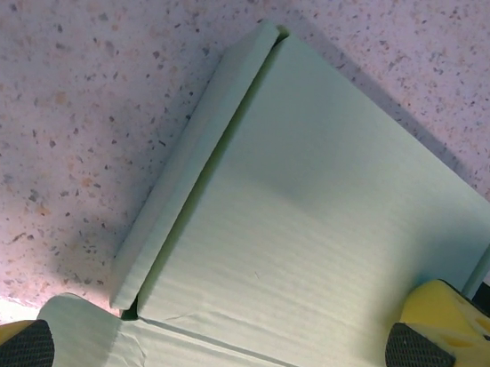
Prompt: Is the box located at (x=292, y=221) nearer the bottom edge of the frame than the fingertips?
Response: No.

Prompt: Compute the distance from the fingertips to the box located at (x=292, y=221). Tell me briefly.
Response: Distance from the fingertips to the box: 0.051 m.

